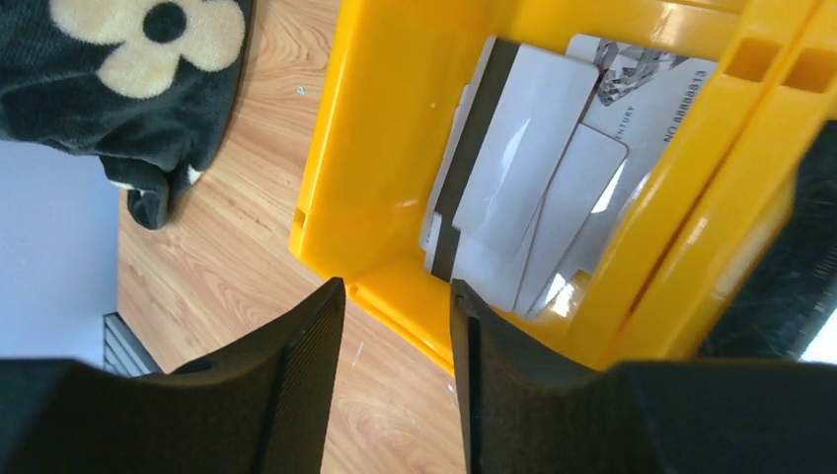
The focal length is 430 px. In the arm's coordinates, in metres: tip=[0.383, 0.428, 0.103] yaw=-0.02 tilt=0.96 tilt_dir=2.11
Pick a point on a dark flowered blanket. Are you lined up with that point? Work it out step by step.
Dark flowered blanket: at (120, 68)
Spot straight below the gripper: (486, 265)
Error right in the image ≈ -0.204 m
Error up in the image ≈ 0.109 m
Image right, in the arm's axes = (cos(yaw), sin(yaw)) = (cos(-0.02), sin(-0.02)) = (1.000, -0.020)
Image up, in the arm's axes = (-sin(yaw), cos(yaw)) = (0.020, 1.000)
Move = error right × image right + error up × image up = -0.204 × (1.000, -0.020) + 0.109 × (0.020, 1.000) = (-0.202, 0.113) m
Goal = tip + move = (0.383, 0.428) + (-0.202, 0.113) = (0.181, 0.541) m
Distance to move = √((-0.202)² + 0.113²) = 0.231 m
Lined up (within 0.02 m)? 0.231 ≥ 0.02, so no
